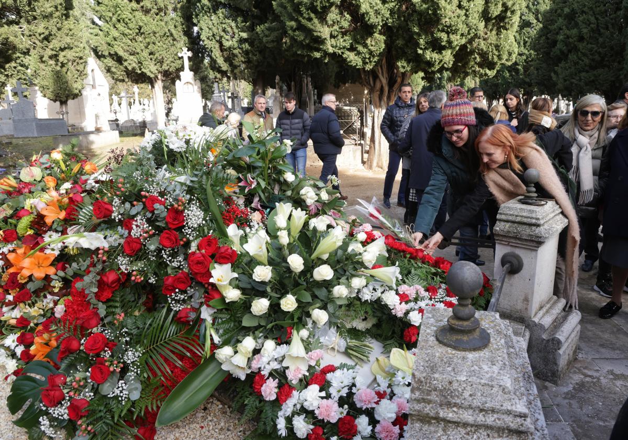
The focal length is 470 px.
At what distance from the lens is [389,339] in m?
2.74

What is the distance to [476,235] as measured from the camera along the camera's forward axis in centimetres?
424

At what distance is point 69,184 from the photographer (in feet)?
11.2

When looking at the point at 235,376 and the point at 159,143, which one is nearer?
the point at 235,376

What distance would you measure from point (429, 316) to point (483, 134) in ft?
5.48

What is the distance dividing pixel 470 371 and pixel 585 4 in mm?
24818

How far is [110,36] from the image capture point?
24375 mm

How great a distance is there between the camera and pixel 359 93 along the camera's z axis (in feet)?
85.1

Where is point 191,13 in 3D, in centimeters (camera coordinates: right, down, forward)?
(-564, -950, 2169)

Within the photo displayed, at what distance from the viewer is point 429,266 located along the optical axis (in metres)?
3.21

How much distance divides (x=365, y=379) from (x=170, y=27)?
26.0 m

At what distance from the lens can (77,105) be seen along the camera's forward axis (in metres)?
30.2

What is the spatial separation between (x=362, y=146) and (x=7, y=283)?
12.8 metres

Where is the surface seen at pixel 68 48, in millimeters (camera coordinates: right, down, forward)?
(-11947, -8308, 22859)

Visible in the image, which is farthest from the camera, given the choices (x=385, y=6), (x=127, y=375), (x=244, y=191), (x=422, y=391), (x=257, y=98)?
(x=385, y=6)

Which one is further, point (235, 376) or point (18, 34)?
point (18, 34)

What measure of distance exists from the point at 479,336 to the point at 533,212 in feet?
4.66

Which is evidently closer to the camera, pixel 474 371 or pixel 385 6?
pixel 474 371

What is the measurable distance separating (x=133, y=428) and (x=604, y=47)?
2420cm

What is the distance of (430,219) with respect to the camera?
336cm

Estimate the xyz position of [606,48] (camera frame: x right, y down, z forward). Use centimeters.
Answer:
(1275, -746, 2047)

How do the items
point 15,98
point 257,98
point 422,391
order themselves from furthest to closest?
point 15,98 > point 257,98 > point 422,391

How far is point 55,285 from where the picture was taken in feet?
9.73
